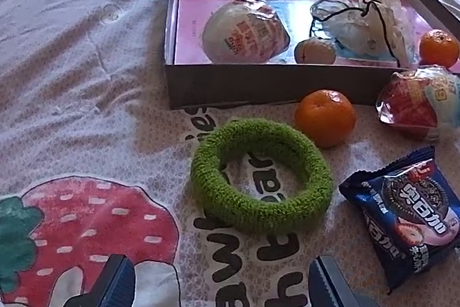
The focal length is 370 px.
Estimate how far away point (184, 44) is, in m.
0.307
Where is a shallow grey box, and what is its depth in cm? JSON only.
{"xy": [272, 94], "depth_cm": 25.7}
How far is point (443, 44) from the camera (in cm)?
27.9
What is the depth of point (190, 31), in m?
0.324
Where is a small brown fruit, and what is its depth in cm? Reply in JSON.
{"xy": [314, 52], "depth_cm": 26.5}
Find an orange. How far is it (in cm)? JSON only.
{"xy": [439, 49], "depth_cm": 28.1}
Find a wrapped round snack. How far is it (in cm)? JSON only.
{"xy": [242, 32], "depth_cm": 25.0}
